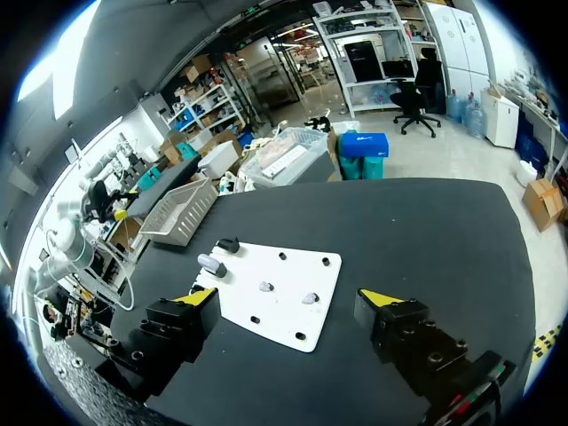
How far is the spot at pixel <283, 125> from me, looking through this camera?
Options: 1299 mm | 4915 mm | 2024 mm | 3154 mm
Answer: 1299 mm
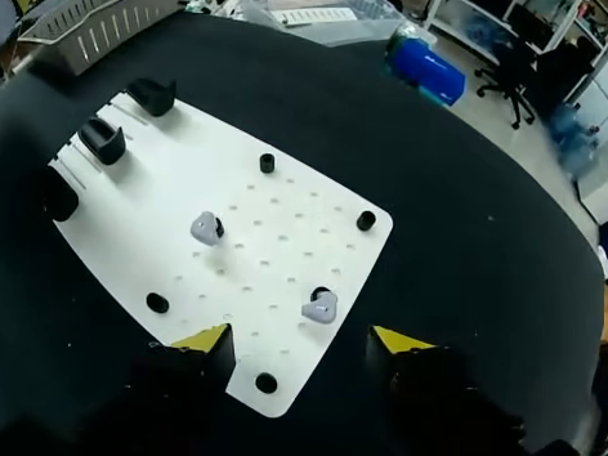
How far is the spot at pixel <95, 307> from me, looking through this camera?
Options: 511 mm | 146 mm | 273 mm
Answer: 146 mm
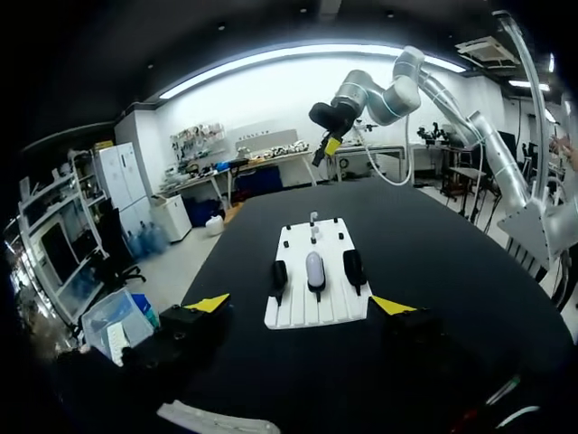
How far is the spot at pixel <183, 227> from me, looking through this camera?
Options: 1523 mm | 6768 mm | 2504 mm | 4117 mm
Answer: 2504 mm
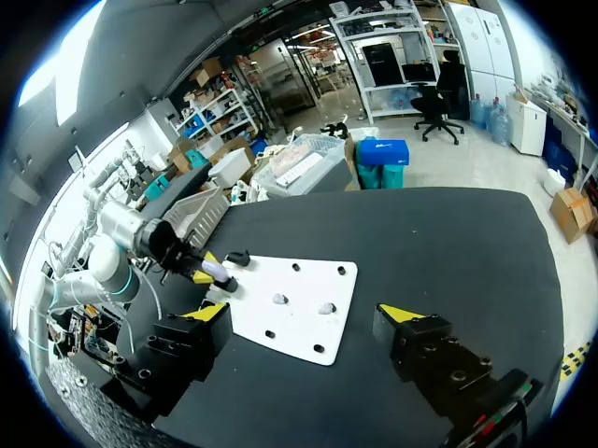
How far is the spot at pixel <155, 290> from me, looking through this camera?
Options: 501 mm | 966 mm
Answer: 501 mm
